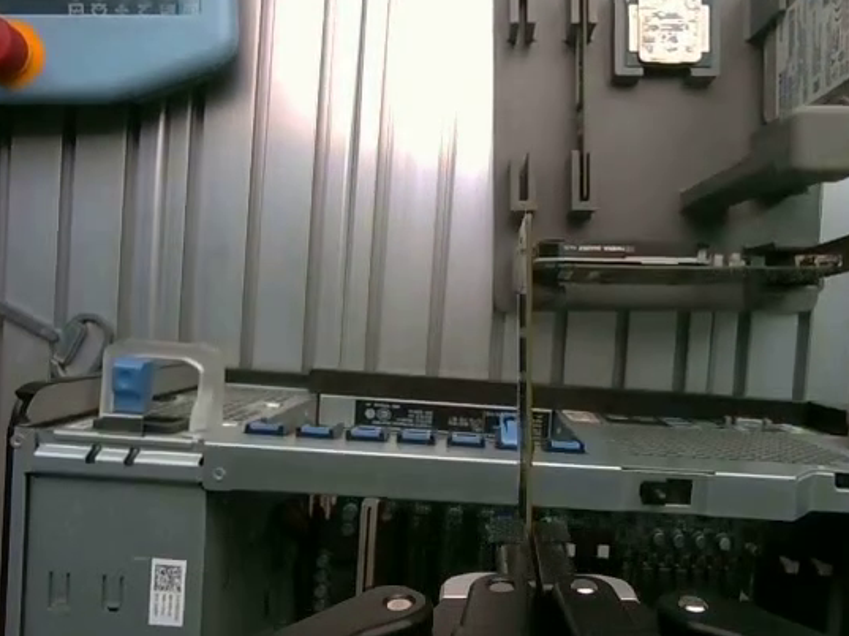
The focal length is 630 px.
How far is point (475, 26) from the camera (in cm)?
39.0
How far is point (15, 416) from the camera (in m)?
0.229
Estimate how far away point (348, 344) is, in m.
0.392
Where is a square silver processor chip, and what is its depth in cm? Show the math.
Location: (672, 16)
Edge pixels: (637, 27), (709, 27)
Size in the image = 709 - 637 = 72 px
Actual size ≈ 4.4 cm
Depth = focal length × actual size / size in the image = 630 × 4.4 / 72 = 38.5 cm
